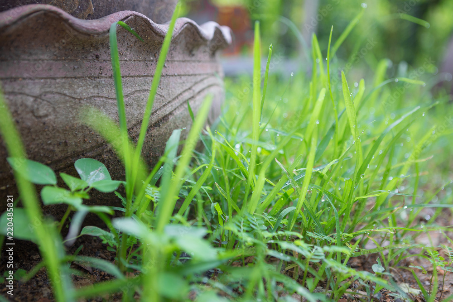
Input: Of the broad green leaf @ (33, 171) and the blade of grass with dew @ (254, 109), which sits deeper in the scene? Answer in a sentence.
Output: Of the broad green leaf @ (33, 171) and the blade of grass with dew @ (254, 109), the more remote from the camera is the blade of grass with dew.
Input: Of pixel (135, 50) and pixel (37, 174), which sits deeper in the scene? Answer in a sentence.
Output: Of pixel (135, 50) and pixel (37, 174), the more remote from the camera is pixel (135, 50).
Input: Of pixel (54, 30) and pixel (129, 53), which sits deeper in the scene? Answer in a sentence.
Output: Of pixel (54, 30) and pixel (129, 53), the more remote from the camera is pixel (129, 53).
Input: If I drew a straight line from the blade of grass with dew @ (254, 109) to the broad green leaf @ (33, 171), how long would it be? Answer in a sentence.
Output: Measured in 3D, the distance from the blade of grass with dew @ (254, 109) to the broad green leaf @ (33, 171) is 16.5 centimeters.
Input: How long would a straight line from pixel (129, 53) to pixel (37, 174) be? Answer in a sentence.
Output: The distance of pixel (129, 53) from pixel (37, 174) is about 12.9 centimeters.
